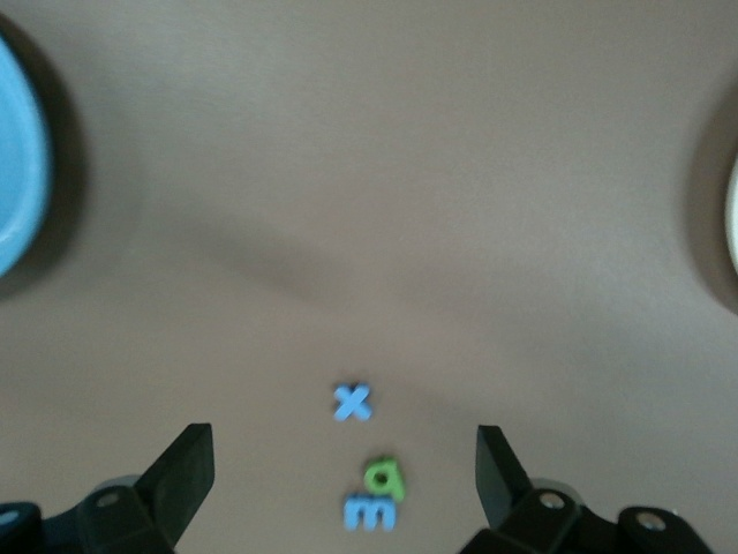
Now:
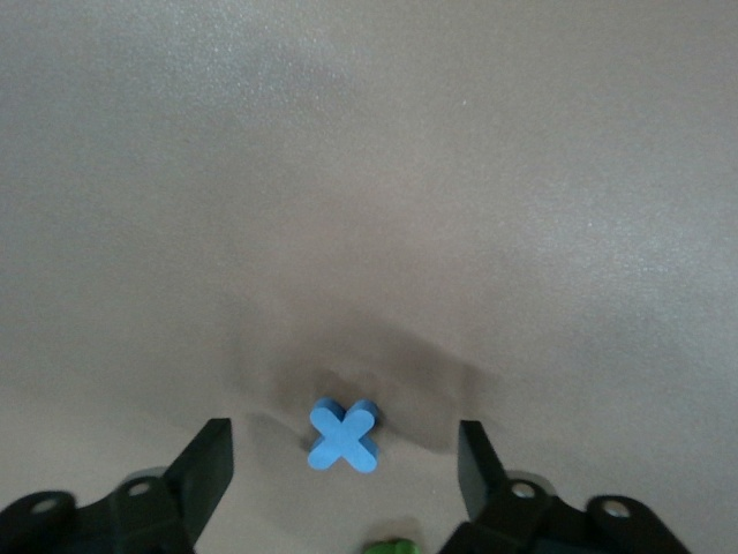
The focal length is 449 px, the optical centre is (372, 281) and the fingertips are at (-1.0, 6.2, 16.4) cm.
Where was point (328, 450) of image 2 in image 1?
[343, 410]
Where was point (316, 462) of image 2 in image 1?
[338, 417]
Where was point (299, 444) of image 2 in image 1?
[326, 410]
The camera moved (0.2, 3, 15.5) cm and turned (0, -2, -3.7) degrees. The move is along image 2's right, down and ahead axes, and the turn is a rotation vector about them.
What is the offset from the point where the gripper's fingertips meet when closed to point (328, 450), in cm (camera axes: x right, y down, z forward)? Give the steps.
Match in image 1: (343, 410)
Lens distortion: small
Without the rotation = (343, 410) rotated by (0, 2, 3.7) degrees = (350, 408)
Disparity in y = 408 - 450 = -42 px
Pixels from centre = 408 - 281 = 127 px
Depth = (focal length * move down - pixels from centre * move ahead) / disparity = (449 * 3 - 127 * 15.5) / (-42) = (1347 - 1968.5) / (-42) = -621.5 / (-42) = 14.8 cm
Right of the camera = (x - centre x) * depth / focal length = (328 - 372) * 14.8 / 449 = -1.5 cm
Down from the camera = (y - centre y) * depth / focal length = (450 - 281) * 14.8 / 449 = 5.6 cm
Offset = (right, down, depth) - fingertips = (-1.5, 5.6, 14.8) - (-1.0, 6.2, 16.4) = (-0.5, -0.6, -1.6) cm
Would the fingertips close on that exact spot? yes
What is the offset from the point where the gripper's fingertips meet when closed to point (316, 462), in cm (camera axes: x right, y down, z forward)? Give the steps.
Match in image 1: (338, 417)
Lens distortion: small
Without the rotation = (338, 417) rotated by (0, 2, 3.7) degrees = (345, 415)
Disparity in y = 415 - 462 = -47 px
Pixels from centre = 415 - 281 = 134 px
Depth = (focal length * move down - pixels from centre * move ahead) / disparity = (449 * 3 - 134 * 15.5) / (-47) = (1347 - 2077) / (-47) = -730 / (-47) = 15.5 cm
Right of the camera = (x - centre x) * depth / focal length = (316 - 372) * 15.5 / 449 = -1.9 cm
Down from the camera = (y - centre y) * depth / focal length = (462 - 281) * 15.5 / 449 = 6.2 cm
Offset = (right, down, depth) - fingertips = (-1.9, 6.2, 15.5) - (-1.0, 6.2, 16.4) = (-0.9, 0.0, -0.9) cm
Would the fingertips close on that exact spot? yes
